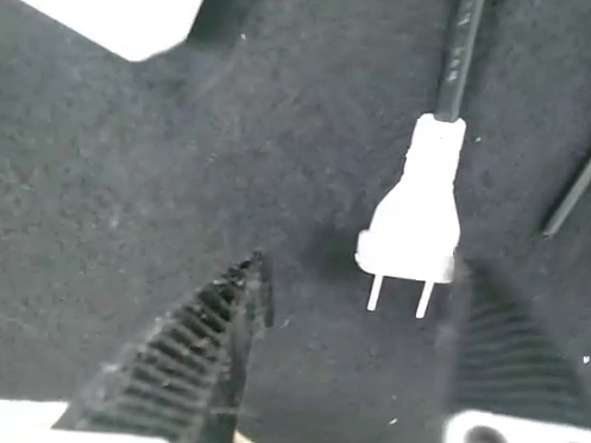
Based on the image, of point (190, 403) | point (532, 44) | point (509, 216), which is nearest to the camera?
point (190, 403)

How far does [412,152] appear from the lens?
0.12 m

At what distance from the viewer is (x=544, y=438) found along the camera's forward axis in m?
0.07

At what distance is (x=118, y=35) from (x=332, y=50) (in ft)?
0.14

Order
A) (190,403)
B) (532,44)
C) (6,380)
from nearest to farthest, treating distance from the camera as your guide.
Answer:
(190,403) < (532,44) < (6,380)

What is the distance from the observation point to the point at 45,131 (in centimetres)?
12.6

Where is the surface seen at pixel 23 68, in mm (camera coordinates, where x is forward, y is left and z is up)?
(118, 59, 33)

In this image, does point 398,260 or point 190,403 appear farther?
point 398,260

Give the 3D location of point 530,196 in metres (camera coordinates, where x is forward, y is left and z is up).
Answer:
(0.126, -0.056, 0.006)

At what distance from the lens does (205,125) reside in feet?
0.40

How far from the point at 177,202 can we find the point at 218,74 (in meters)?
0.03

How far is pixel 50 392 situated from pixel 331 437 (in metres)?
0.09

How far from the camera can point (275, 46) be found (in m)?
0.11

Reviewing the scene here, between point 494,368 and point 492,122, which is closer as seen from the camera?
point 494,368

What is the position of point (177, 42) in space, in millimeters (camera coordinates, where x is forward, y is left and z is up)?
(105, 23, 35)

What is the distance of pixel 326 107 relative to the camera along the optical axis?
11.8cm

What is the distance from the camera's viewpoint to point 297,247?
0.450 feet

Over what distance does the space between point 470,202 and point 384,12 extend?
0.05 meters

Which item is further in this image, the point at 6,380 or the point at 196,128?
the point at 6,380

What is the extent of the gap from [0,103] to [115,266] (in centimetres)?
4.7

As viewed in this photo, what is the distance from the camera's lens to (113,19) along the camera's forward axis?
9.3 centimetres

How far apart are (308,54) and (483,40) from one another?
0.119 ft

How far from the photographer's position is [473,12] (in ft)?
0.35
